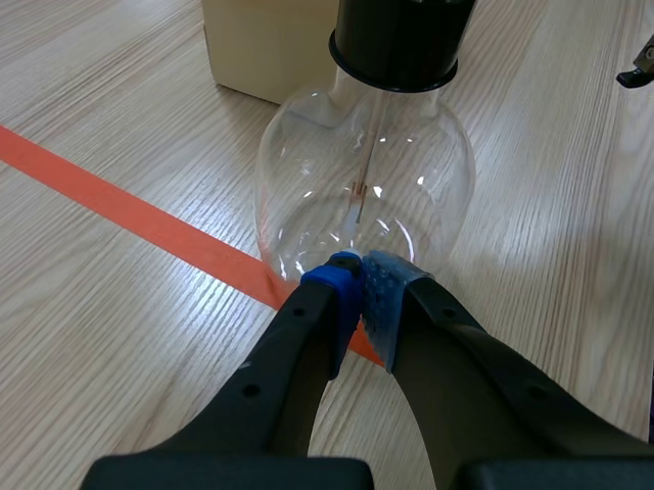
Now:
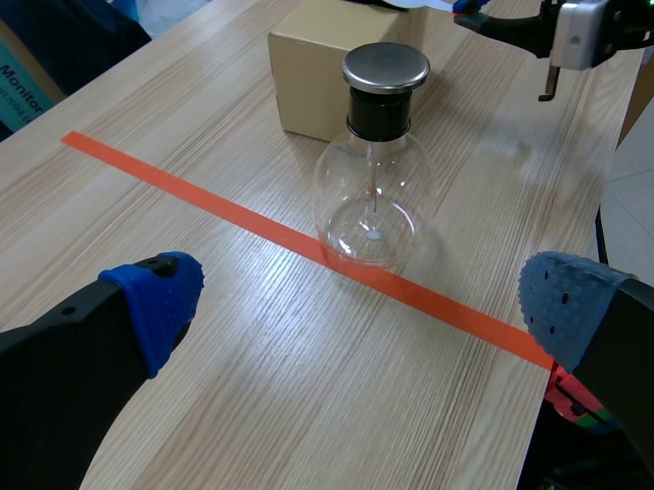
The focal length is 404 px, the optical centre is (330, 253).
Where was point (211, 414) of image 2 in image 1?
out of view
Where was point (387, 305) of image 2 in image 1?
[375, 382]
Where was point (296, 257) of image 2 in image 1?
[225, 290]
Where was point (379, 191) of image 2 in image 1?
[377, 190]
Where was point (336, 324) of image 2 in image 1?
hidden
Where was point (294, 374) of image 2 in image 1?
out of view
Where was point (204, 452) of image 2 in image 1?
out of view
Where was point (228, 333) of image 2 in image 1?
[91, 433]
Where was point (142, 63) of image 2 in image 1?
out of view
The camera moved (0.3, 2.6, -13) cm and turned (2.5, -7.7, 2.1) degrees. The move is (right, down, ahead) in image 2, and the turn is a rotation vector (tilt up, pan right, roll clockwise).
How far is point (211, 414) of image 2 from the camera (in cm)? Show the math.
Same point in image 1: out of view, so can't triangulate
Depth ≈ 27.1 cm
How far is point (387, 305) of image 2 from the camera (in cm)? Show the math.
Same point in image 1: (375, 382)
Lens distortion: small
Without the rotation = (375, 382) rotated by (-2.5, 7.7, -2.1) degrees = (438, 402)
Parallax in y = 402 − 305 = 97 px
Pixels from centre = 402 − 253 = 149 px
Depth = (focal length × move down − pixels from centre × move ahead) / parallax = (404 × 2.6 − 149 × (-13)) / 97 = (1050.4 − (-1937)) / 97 = 2987.4 / 97 = 30.8 cm
